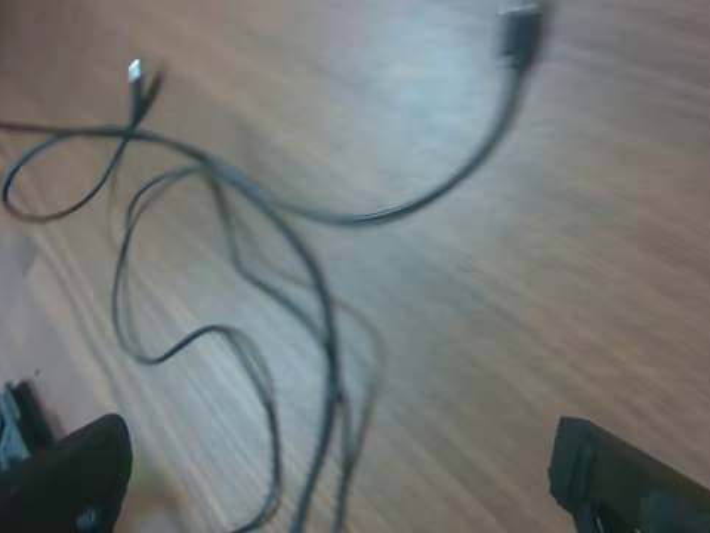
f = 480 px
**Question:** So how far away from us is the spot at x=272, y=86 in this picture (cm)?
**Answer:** That's 30.2 cm.

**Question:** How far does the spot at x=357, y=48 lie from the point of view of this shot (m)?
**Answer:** Its depth is about 0.266 m.

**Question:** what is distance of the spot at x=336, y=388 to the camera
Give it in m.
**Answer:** Somewhere near 0.265 m.

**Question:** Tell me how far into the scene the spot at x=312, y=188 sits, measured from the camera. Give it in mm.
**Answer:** It's roughly 280 mm from the lens.

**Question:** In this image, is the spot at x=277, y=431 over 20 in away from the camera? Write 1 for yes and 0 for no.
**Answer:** 0

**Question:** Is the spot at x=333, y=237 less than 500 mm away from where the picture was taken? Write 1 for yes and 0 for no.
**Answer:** 1

